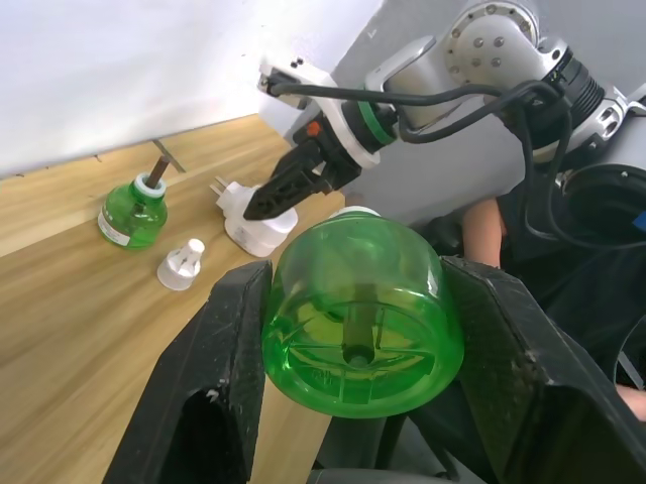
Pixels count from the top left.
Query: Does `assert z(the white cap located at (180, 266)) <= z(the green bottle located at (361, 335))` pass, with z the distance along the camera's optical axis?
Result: no
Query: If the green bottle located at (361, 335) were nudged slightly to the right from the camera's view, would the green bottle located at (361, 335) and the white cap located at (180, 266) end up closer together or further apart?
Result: further apart
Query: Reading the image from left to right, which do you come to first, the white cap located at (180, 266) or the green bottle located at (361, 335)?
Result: the white cap
